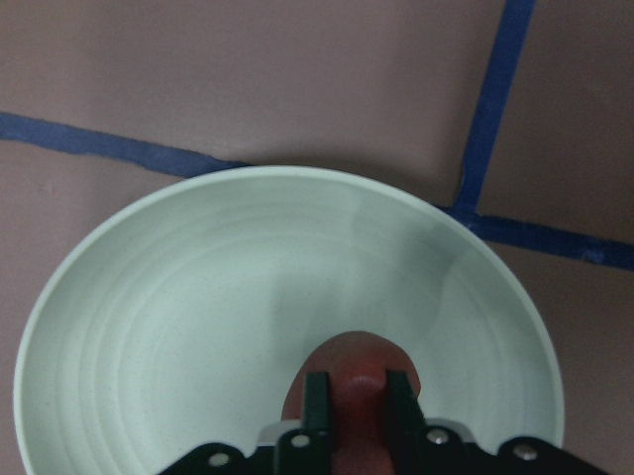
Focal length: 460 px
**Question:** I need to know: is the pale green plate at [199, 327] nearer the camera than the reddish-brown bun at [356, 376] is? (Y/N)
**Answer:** N

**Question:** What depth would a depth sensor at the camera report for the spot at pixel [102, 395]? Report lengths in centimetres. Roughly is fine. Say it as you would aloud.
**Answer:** nineteen centimetres

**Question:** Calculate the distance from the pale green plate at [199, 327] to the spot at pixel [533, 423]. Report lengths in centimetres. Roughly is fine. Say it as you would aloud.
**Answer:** thirteen centimetres

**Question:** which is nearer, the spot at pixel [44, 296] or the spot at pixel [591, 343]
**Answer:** the spot at pixel [44, 296]

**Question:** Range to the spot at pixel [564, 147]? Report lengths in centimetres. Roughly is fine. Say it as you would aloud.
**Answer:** seventeen centimetres

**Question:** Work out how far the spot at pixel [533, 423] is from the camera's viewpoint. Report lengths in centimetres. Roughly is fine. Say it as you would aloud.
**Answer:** seventeen centimetres

